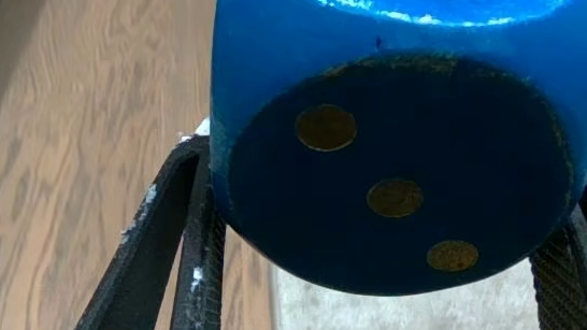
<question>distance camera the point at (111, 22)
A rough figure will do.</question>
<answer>4 feet</answer>
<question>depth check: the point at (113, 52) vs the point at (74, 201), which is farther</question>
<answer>The point at (113, 52)</answer>
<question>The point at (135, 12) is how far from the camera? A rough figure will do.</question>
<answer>4 feet</answer>
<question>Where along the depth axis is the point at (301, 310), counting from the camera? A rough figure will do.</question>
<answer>3 feet</answer>
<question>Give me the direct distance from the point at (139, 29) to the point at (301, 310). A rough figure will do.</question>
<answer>2 feet</answer>
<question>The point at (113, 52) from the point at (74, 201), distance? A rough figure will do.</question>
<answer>1 foot</answer>
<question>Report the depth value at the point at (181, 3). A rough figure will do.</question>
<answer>4 feet</answer>
